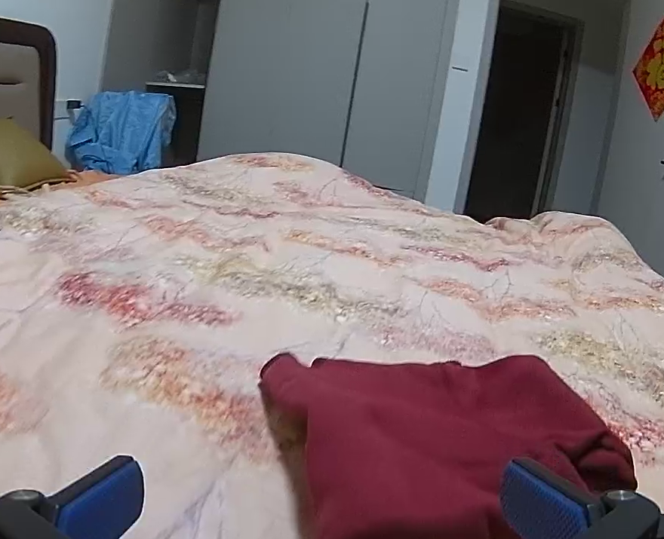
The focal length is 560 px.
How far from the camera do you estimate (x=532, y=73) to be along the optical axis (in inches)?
166.58

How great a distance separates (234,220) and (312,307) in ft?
1.609

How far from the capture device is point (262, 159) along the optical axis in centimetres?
178.2

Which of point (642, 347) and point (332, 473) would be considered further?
point (642, 347)

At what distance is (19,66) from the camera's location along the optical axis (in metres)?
1.766

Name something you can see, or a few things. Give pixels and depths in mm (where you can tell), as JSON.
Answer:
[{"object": "olive pillow", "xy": [4, 151], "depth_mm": 1537}, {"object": "floral duvet", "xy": [166, 287], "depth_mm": 711}, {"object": "grey wardrobe", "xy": [317, 31], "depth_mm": 2846}, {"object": "dark red garment", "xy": [438, 460]}]

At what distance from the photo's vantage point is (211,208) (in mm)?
1253

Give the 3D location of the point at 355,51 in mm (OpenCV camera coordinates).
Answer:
(124, -1169, 2857)

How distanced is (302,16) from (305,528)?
2.947 m

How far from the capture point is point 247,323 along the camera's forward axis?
0.642m

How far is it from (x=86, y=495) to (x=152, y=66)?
11.164 ft

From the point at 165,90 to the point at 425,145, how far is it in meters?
1.508

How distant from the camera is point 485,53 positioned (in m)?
2.797

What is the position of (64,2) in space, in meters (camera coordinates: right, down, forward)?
(-1.219, -1.271, 2.193)

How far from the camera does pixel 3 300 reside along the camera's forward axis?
581 mm

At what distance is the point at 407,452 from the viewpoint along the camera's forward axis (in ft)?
1.183

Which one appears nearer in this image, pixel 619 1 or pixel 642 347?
pixel 642 347

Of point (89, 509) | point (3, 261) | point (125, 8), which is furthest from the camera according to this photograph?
point (125, 8)
